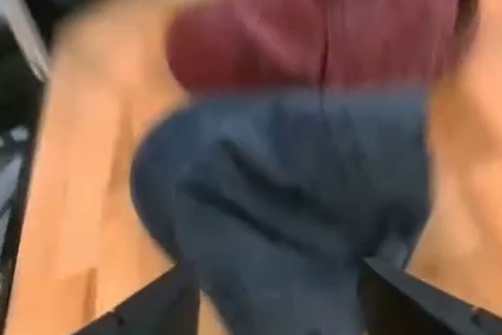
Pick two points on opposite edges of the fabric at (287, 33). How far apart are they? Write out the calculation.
Actual size ≈ 26.6 cm
Edge pixels: (168, 39), (471, 26)
Apparent size = √((471 − 168)² + (39 − 26)²) = 303 px
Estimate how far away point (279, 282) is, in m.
0.216
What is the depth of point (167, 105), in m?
0.408
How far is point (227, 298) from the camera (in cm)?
21.8
